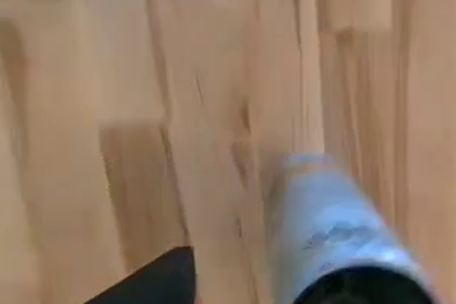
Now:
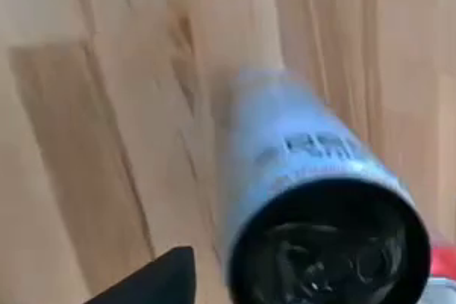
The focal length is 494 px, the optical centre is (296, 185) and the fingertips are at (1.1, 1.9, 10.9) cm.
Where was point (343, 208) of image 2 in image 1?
[374, 288]
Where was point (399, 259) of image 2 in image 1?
out of view
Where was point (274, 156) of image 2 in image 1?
[322, 242]
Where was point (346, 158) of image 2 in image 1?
[378, 248]
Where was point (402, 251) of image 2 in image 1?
out of view
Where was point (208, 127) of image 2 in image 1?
[255, 200]
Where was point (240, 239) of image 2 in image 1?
out of view
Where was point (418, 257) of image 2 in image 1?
out of view
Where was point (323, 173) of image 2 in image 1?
[361, 260]
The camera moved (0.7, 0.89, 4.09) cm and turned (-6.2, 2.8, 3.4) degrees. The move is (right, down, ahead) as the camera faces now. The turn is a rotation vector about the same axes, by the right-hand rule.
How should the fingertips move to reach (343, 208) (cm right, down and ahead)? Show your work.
Match in image 1: (374, 288)
Lens distortion: small
With the camera's turn undone = (374, 288) rotated by (6.2, -2.8, -3.4) degrees = (353, 229)
Parallax in y = 229 - 208 = 21 px
Pixels from centre = 229 - 185 = 44 px
Depth = (focal length * move down - pixels from centre * move ahead) / parallax = (494 * 0.89 - 44 * 4.09) / 21 = (439.66 - 179.96) / 21 = 259.7 / 21 = 12.4 cm
Right of the camera = (x - centre x) * depth / focal length = (343 - 296) * 12.4 / 494 = 1.2 cm
Down from the camera = (y - centre y) * depth / focal length = (208 - 185) * 12.4 / 494 = 0.6 cm
From the fingertips = (right, down, depth) - fingertips = (1.2, 0.6, 12.4) - (1.1, 1.9, 10.9) = (0.1, -1.3, 1.5) cm
Between the fingers? no
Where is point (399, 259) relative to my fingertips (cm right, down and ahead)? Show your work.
Match in image 1: out of view, so can't triangulate
Estimated depth ≈ 13.2 cm
Right of the camera = (x - centre x) * depth / focal length = (399 - 296) * 13.2 / 494 = 2.8 cm
Down from the camera = (y - centre y) * depth / focal length = (259 - 185) * 13.2 / 494 = 2.0 cm
From the fingertips = (right, down, depth) - fingertips = (2.8, 2.0, 13.2) - (1.1, 1.9, 10.9) = (1.7, 0.1, 2.3) cm
Between the fingers? no
